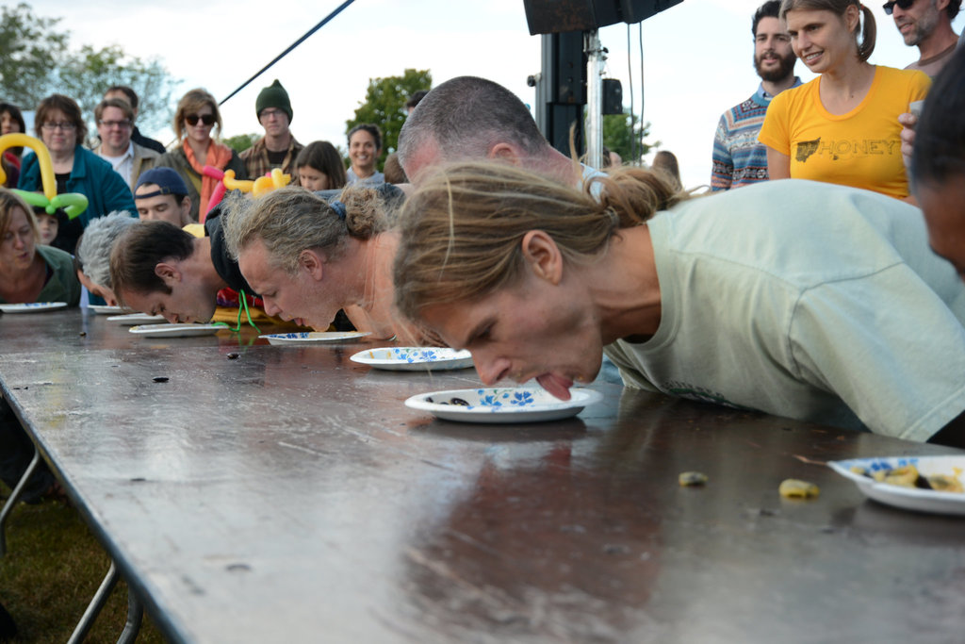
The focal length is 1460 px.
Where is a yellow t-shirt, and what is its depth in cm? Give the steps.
Position in the image: (846, 134)
Opposite edges: (761, 142), (924, 97)
Size in pixels = √((924 - 761)² + (142 - 97)²) = 169 px
Actual size ≈ 57.1 cm
Distance = focal length · actual size / size in pixels = 1460 · 57.1 / 169 = 493.3 cm
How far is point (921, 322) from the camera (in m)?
3.229
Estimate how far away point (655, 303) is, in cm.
348.8
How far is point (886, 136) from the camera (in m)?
4.918
